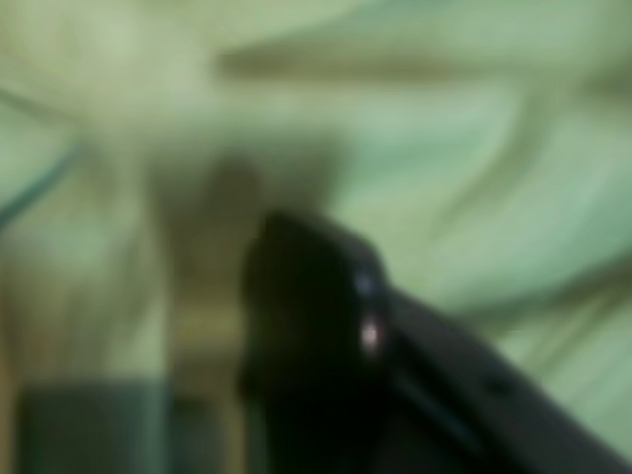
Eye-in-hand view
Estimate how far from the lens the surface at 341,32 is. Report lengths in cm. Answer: 13.8 centimetres
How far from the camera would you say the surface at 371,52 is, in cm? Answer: 13.9 centimetres
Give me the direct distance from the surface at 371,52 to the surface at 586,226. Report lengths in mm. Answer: 47 millimetres
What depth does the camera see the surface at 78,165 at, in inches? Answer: 4.6 inches
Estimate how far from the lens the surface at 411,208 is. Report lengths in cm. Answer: 14.0 centimetres
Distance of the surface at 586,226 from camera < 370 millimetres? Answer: Yes
